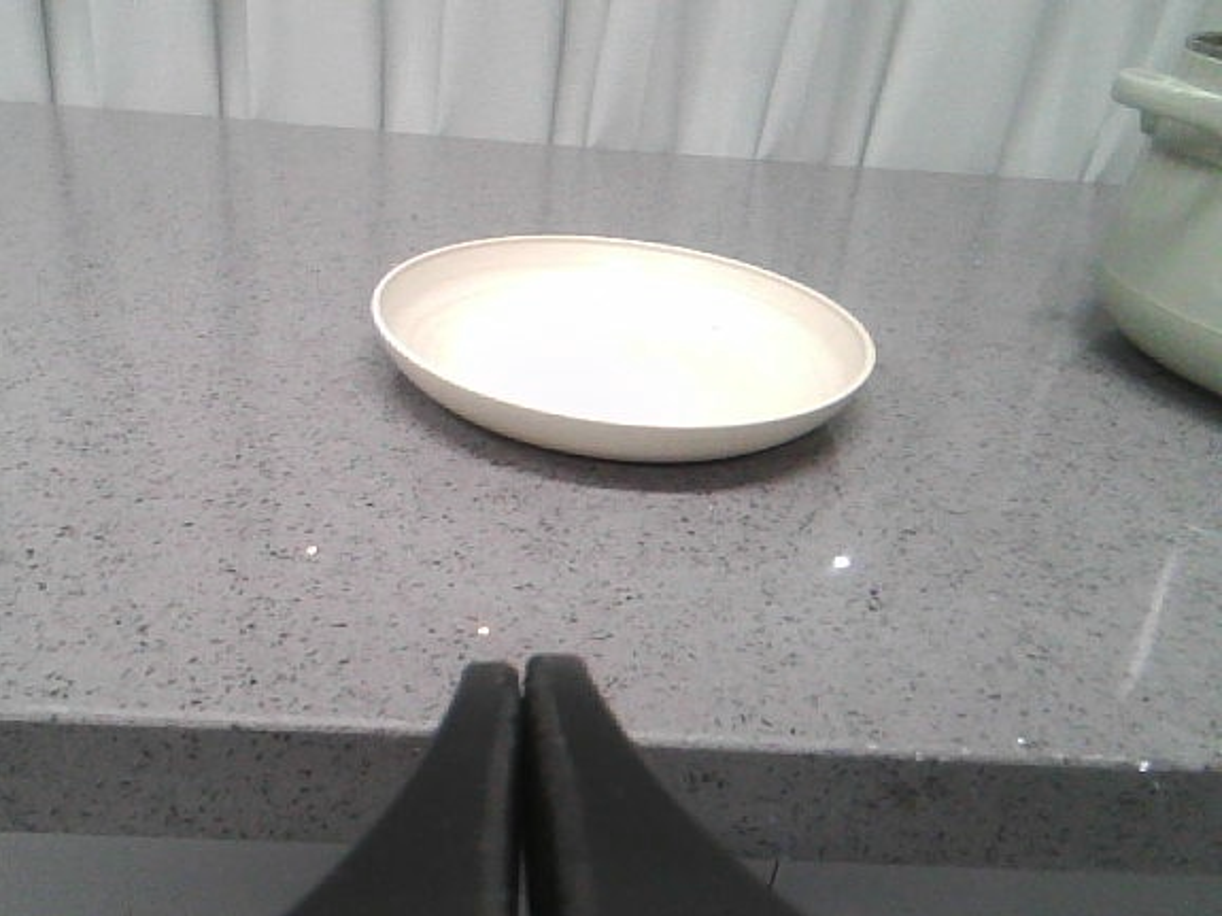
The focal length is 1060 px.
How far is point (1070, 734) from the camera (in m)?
0.264
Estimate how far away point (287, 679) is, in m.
0.259
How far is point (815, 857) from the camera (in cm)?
27.3
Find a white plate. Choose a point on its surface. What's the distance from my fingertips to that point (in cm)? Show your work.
Where the fingertips would meet: at (517, 730), depth ≈ 12.0 cm
White plate: at (615, 349), depth ≈ 44.7 cm
Forward = object depth - fingertip depth = 44.7 - 12.0 = 32.7 cm
Right of the fingertips ≈ 4.2 cm
Down from the fingertips ≈ -8.0 cm
Total distance = √(forward² + right² + down²) = √(32.7² + 4.2² + (-8.0)²) = 33.9 cm
